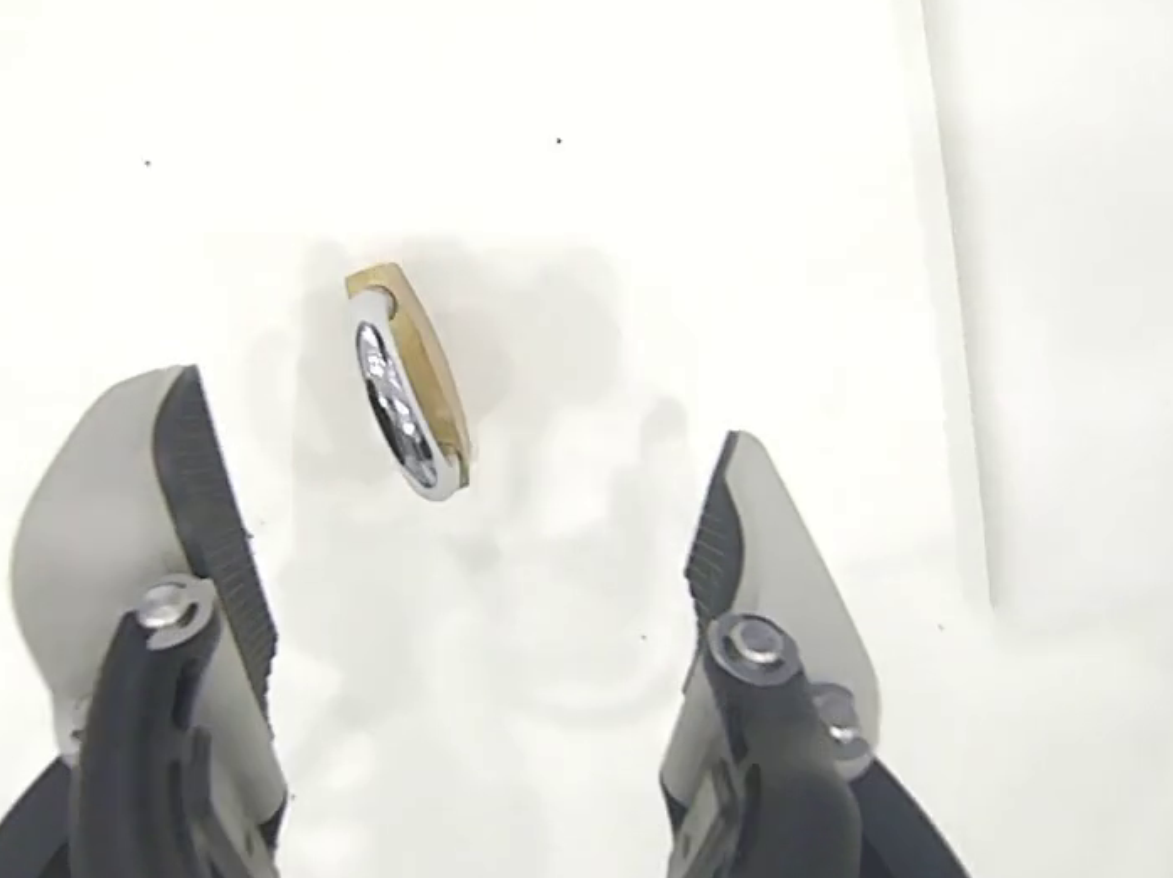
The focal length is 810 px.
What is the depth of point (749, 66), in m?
0.17
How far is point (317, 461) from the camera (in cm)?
18.8
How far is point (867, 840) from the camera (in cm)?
8.0
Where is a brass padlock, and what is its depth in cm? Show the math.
Location: (408, 387)
Endpoints: (367, 396), (450, 369)
Span in the image = √((450 − 367)² + (396 − 369)²) = 87 px
True span ≈ 1.7 cm
Depth = focal length × true span ÷ span in the image = 810 × 1.7 ÷ 87 = 15.8 cm
